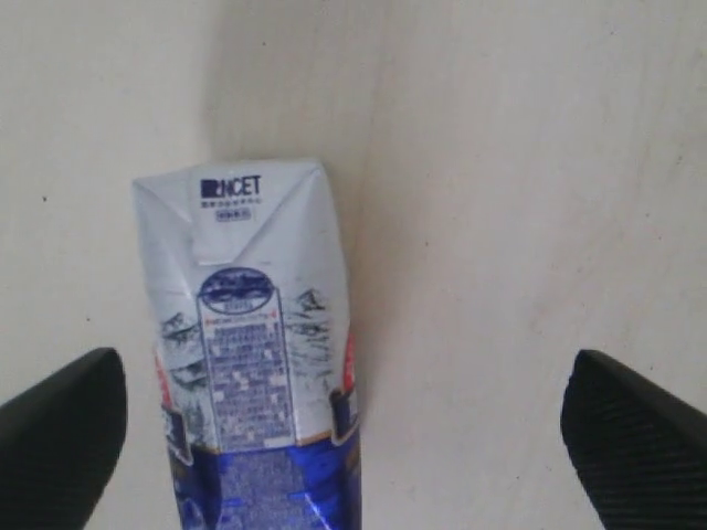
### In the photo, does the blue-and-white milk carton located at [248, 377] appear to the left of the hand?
yes

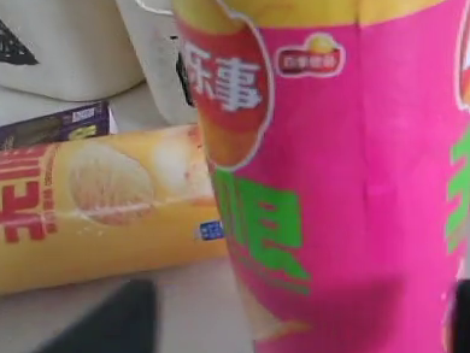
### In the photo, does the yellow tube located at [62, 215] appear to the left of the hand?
yes

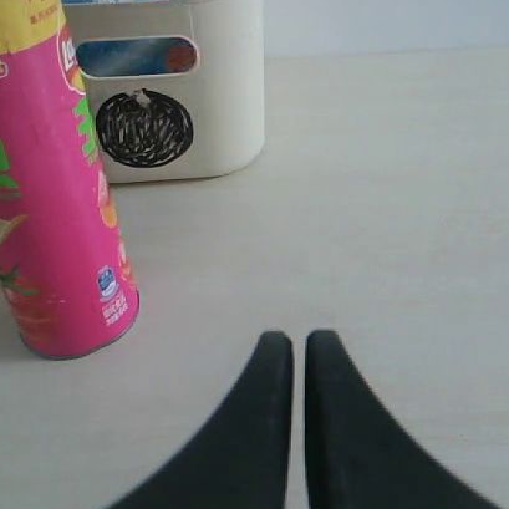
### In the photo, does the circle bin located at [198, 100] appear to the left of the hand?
yes

